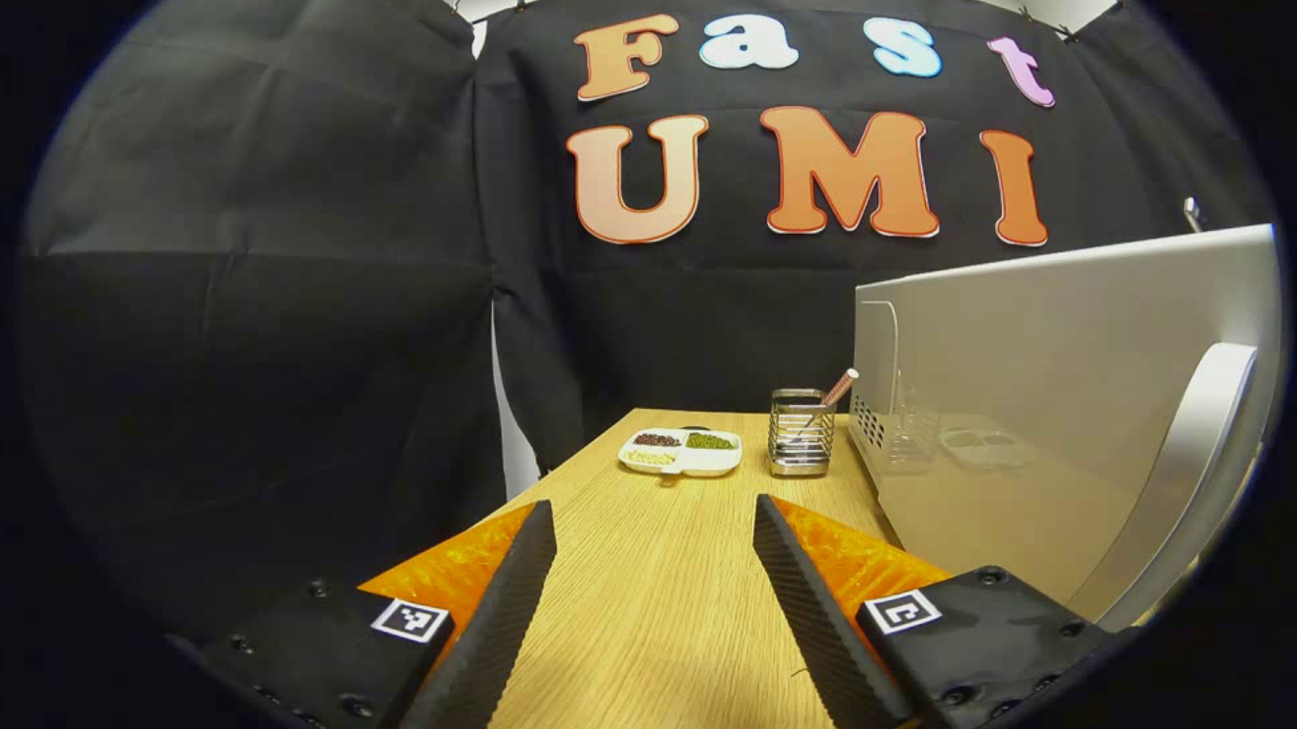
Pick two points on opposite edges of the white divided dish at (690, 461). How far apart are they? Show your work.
True size: about 16.4 cm
Edges: (621, 449), (740, 455)
Size in pixels = sqrt((740 - 621)^2 + (455 - 449)^2) = 119 px
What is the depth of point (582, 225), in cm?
93.1
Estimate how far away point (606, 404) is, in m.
1.04
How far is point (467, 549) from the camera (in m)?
0.10
